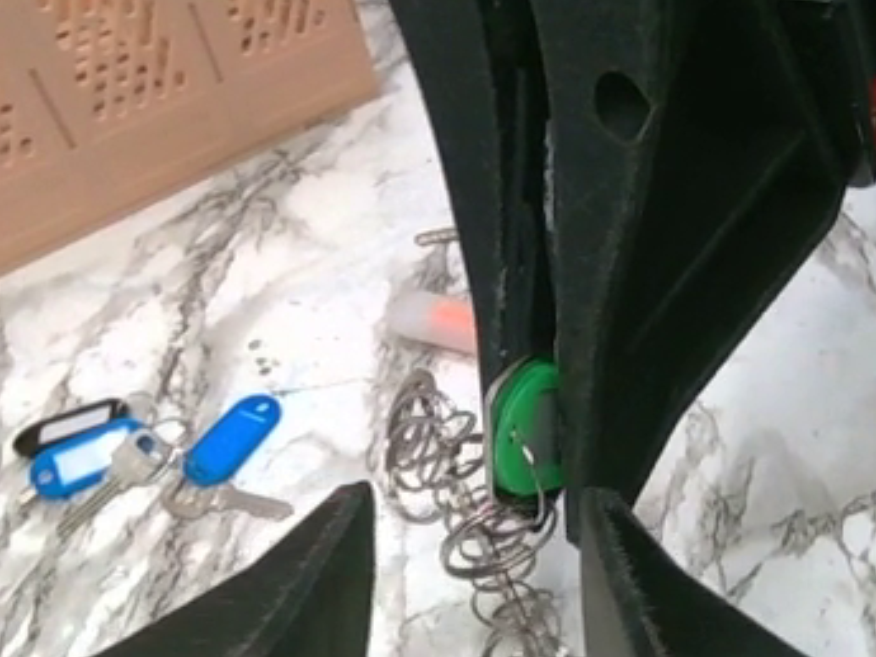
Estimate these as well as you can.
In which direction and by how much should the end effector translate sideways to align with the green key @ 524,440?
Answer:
Right: 0.007 m.
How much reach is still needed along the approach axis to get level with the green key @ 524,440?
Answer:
0.014 m.
